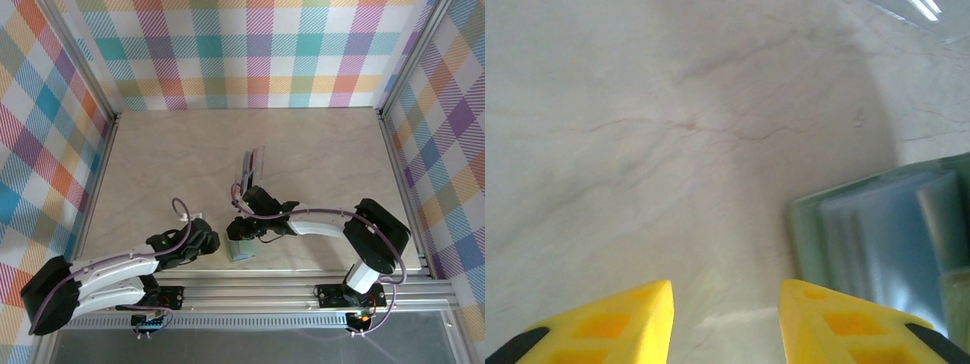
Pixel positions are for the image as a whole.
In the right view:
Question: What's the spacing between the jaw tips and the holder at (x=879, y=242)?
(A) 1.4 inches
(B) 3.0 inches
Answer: (B) 3.0 inches

